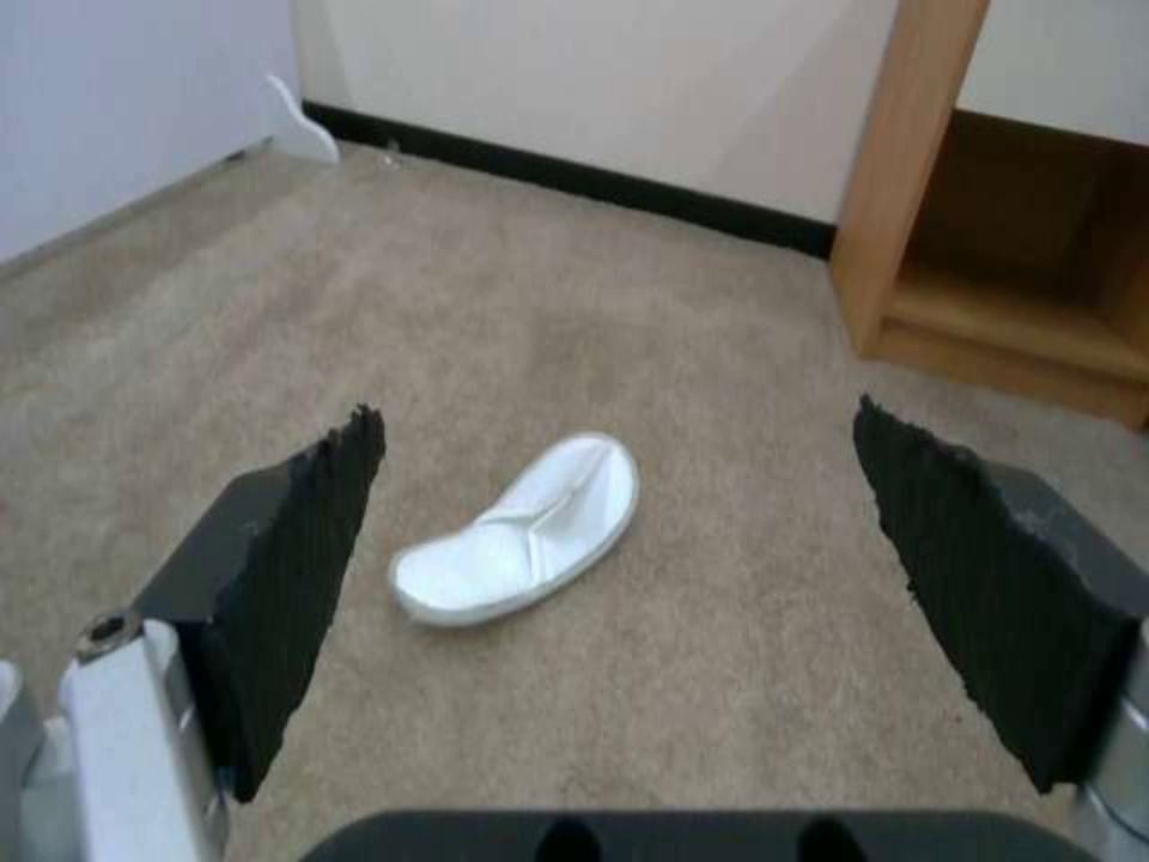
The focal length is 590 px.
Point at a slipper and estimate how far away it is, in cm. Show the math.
Location: (521, 533)
Opposite edges: (413, 618), (634, 463)
Apparent size = √((634 − 413)² + (618 − 463)²) = 270 px
Actual size ≈ 25.1 cm
Depth = focal length × actual size / apparent size = 590 × 25.1 / 270 = 54.8 cm
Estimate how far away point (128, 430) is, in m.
0.59
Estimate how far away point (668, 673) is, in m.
0.48
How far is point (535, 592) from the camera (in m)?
0.50
